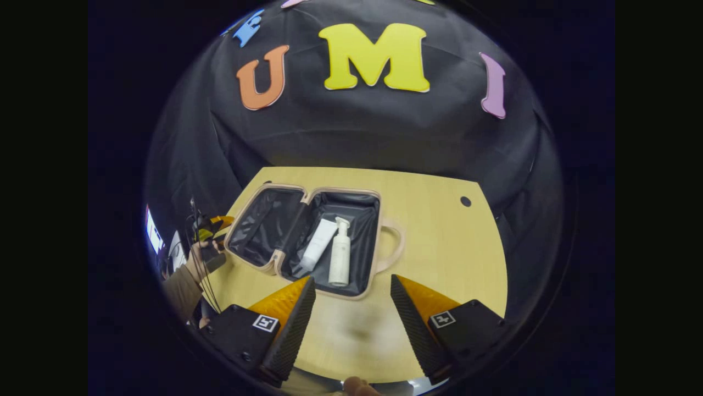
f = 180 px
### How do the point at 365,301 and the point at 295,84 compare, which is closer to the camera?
point at 365,301

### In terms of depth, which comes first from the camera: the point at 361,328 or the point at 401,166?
point at 361,328

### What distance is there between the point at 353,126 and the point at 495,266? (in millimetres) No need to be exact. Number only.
735

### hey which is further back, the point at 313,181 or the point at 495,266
point at 313,181

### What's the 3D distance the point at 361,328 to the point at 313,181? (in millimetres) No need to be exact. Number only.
606

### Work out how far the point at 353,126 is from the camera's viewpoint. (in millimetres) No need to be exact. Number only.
609

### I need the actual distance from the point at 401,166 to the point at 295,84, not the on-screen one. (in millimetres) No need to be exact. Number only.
581

